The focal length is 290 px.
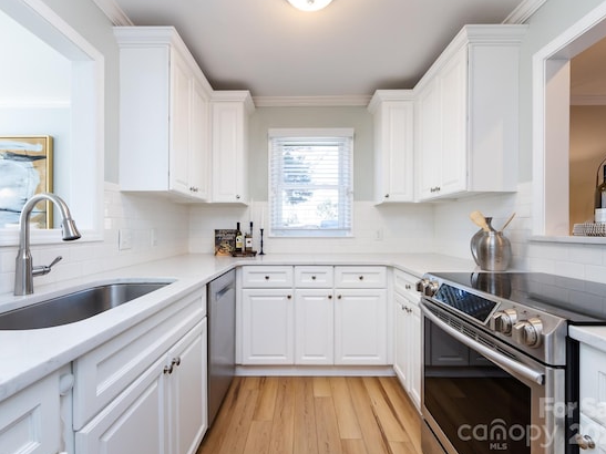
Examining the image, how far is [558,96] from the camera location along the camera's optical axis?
5.47ft

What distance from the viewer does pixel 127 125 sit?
6.15ft

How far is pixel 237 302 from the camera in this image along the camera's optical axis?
7.59ft

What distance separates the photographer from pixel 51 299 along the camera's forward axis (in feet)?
3.80

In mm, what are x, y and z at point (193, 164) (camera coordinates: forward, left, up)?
(2249, 845, 481)

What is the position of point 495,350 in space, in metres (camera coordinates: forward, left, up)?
(1.01, -0.65, -0.42)

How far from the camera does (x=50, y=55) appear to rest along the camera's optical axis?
2.23 m

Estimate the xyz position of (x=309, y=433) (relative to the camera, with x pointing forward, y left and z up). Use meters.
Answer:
(1.72, -0.04, -1.21)

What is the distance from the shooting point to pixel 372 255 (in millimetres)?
2843

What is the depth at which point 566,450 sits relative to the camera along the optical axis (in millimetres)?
810

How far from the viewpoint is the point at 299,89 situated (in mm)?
2774

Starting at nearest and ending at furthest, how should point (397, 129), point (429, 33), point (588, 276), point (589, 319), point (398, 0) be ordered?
point (589, 319)
point (588, 276)
point (398, 0)
point (429, 33)
point (397, 129)

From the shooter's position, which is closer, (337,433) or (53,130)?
(337,433)

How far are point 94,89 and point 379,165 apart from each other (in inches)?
86.8

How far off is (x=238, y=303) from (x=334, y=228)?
1.22 meters

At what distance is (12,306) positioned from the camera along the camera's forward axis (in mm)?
999

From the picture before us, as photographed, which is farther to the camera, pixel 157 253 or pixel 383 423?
pixel 157 253

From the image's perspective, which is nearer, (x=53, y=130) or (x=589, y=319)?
(x=589, y=319)

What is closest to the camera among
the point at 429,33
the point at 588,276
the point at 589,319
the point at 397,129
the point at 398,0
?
the point at 589,319

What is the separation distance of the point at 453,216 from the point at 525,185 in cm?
82

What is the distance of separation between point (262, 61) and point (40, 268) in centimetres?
201

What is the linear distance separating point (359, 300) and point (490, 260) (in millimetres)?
976

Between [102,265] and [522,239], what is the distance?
2487 mm
